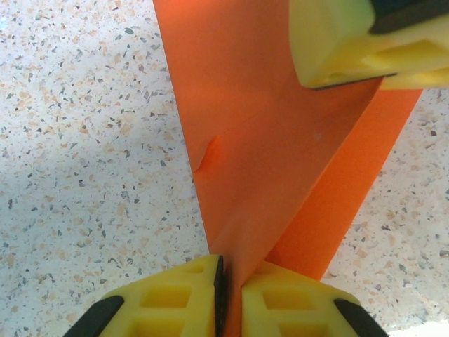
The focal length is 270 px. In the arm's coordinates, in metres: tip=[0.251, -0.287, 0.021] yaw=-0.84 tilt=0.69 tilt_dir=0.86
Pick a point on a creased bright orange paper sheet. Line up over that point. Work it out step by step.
Creased bright orange paper sheet: at (287, 157)
Going straight down, the gripper lands at: (228, 268)
Gap right in the picture ≈ 0.023 m
Gap up in the picture ≈ 0.041 m
Picture right, in the arm's axes = (cos(yaw), sin(yaw)) = (cos(-0.84), sin(-0.84)) = (0.667, -0.745)
Picture up, in the arm's axes = (-sin(yaw), cos(yaw)) = (0.745, 0.667)
Move = gap right × picture right + gap up × picture up = 0.023 × (0.667, -0.745) + 0.041 × (0.745, 0.667) = (0.046, 0.010) m
Goal = tip + move = (0.251, -0.287) + (0.046, 0.010) = (0.297, -0.277) m
Distance to move = √(0.046² + 0.010²) = 0.047 m
Lined up to begin with (within 0.02 m)? 0.047 ≥ 0.02, so no
